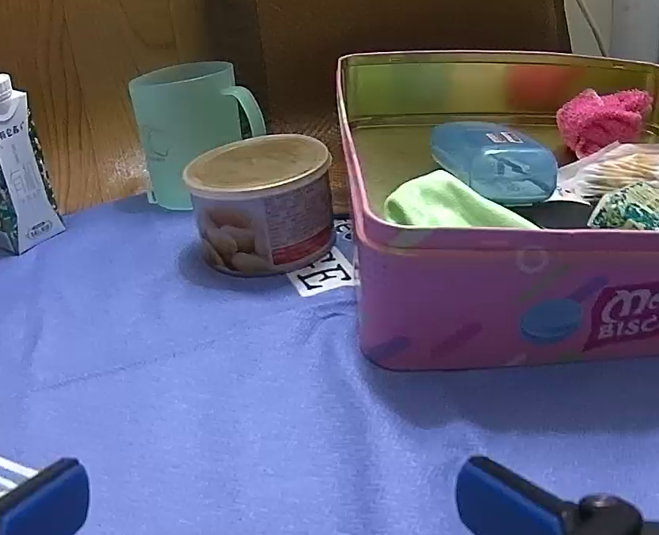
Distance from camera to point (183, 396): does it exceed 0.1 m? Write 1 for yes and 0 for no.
1
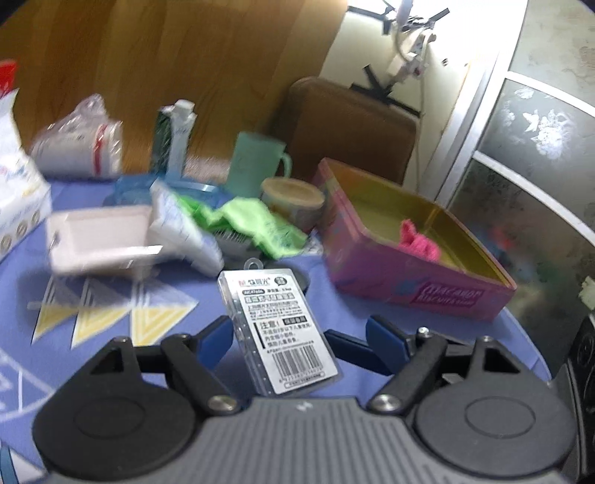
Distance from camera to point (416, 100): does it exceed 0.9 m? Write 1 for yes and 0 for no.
0
